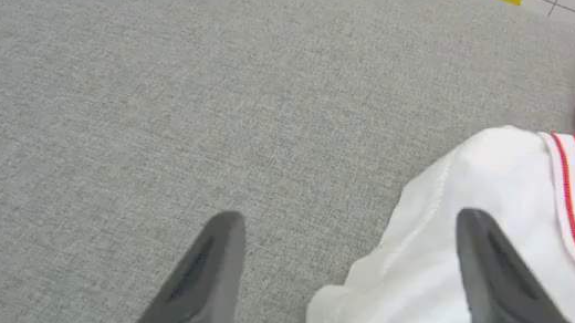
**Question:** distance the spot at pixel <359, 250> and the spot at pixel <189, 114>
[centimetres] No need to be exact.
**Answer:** about 9 cm

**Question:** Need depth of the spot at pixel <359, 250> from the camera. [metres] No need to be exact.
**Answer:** about 0.19 m

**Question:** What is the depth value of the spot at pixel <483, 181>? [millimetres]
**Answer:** about 200 mm

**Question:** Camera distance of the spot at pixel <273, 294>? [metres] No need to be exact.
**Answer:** about 0.17 m

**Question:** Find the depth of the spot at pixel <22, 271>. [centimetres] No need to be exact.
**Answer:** about 17 cm

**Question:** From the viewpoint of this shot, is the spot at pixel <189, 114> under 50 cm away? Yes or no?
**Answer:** yes

